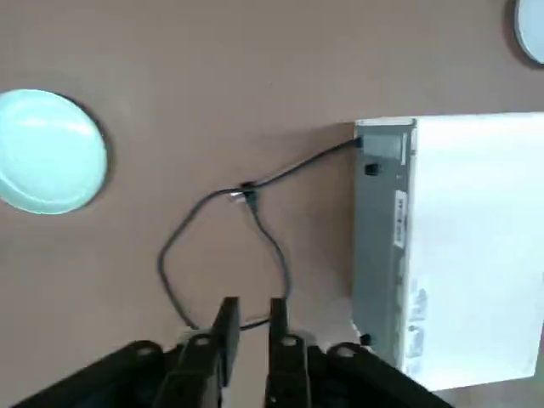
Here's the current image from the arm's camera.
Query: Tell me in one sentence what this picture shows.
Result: A black gripper is above a brownish surface holding a white and grey boxy device, its dark cord and a pale turquoise dish.
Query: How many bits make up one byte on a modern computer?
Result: Eight
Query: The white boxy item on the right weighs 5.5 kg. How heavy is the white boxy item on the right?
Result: 5.5 kg
Query: The point at (468, 246) — depth? A rough figure will do. Write numbers in words.
Result: thirty-nine centimetres
Query: For this image, determine the depth of pixel (350, 137). A rough figure will do. Write numbers in words.
Result: fifty-five centimetres
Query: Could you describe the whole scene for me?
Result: A white box-shaped device with a grey side sits on the right of a plain brownish surface, with a looped black cord running from it. A pale turquoise round dish is on the left, and part of another pale round object shows in the top right corner. The black fingers of a gripper reach in from the bottom.
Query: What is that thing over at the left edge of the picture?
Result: A pale turquoise round dish
Query: What's the range from the camera to pixel (375, 180)? A rough figure will do. Write numbers in words.
Result: forty-seven centimetres
